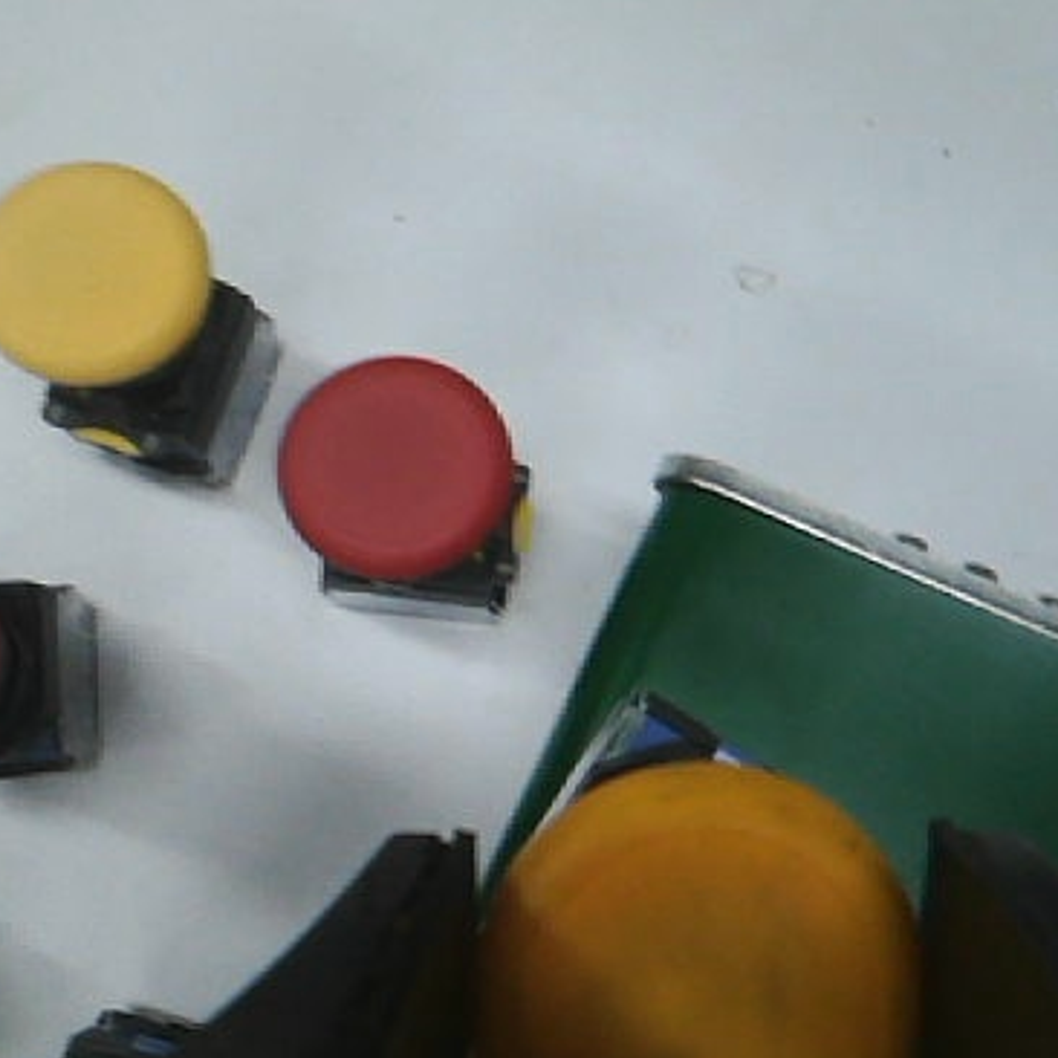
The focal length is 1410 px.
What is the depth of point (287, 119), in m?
0.317
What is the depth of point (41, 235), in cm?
23.2
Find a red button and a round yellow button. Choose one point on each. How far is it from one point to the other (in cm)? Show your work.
Red button: pixel (394, 466), depth: about 23.1 cm
Round yellow button: pixel (88, 261), depth: about 23.2 cm
Gap across the image: about 6.0 cm
Depth gap = 23.2 - 23.1 = 0.1 cm
Distance = sqrt(gap across the image^2 + depth gap^2) = sqrt(6.0^2 + 0.1^2) = 6.0 cm
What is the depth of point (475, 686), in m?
0.300
